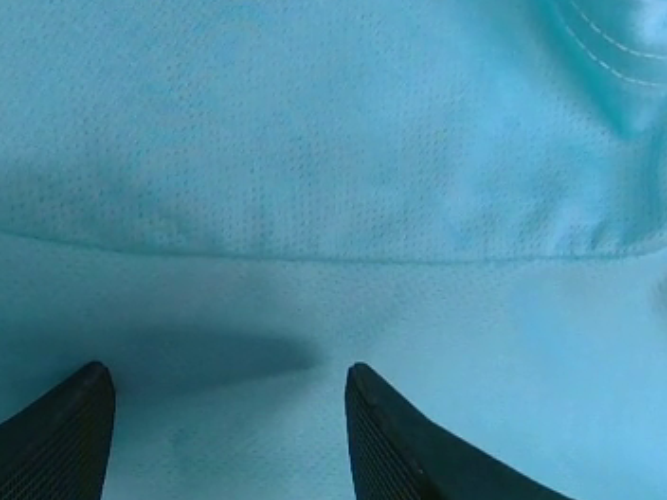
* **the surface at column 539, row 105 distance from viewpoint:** 6.5in.
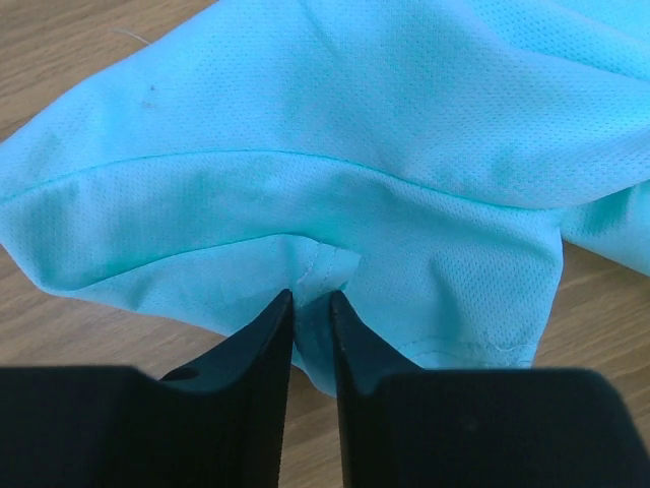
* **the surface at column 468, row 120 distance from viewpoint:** 4.9in.
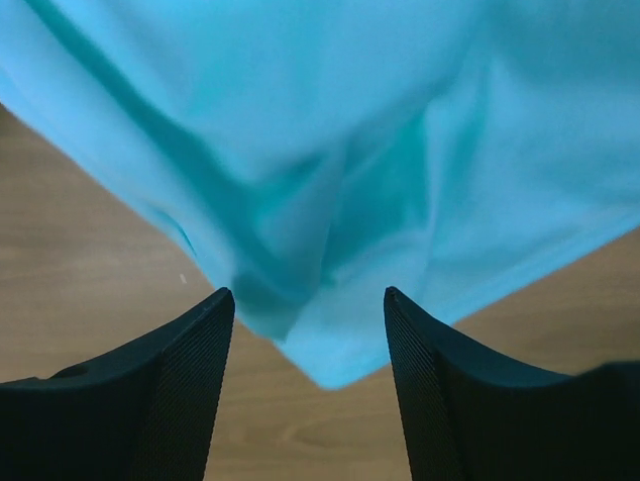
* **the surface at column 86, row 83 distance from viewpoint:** 5.6in.
